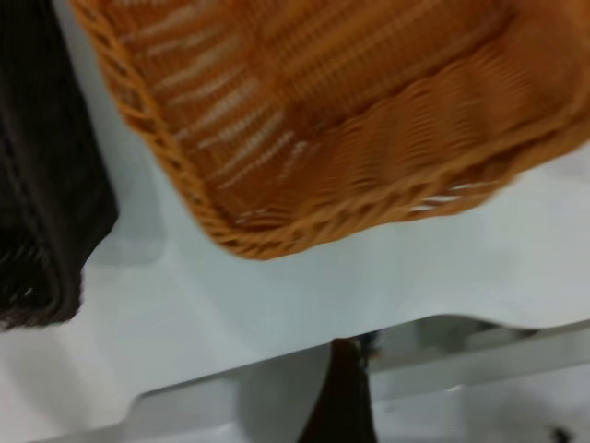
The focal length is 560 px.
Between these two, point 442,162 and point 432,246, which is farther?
point 432,246

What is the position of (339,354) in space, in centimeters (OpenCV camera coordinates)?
(1.0, 2.6, 11.4)

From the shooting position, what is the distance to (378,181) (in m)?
0.229

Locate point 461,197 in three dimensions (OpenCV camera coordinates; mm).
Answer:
(62, -11, 203)

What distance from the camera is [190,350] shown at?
1.479 feet

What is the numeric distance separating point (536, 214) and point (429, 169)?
104mm

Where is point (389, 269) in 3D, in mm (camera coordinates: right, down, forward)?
(60, 26, 337)

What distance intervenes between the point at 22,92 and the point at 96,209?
0.319 feet

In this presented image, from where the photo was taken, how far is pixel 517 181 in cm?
28.3

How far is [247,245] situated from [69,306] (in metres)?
0.162

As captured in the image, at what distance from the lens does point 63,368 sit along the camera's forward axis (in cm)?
54.3

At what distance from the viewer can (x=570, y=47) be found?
0.184m

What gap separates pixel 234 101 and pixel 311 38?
0.052 meters

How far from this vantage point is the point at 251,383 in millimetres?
435

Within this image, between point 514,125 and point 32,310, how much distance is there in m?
0.317

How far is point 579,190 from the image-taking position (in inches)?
10.70

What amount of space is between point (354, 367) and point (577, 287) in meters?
0.228

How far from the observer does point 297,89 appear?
12.08 inches

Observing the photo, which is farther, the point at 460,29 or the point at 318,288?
the point at 318,288

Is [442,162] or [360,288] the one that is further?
[360,288]

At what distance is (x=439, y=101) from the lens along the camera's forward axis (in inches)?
9.79
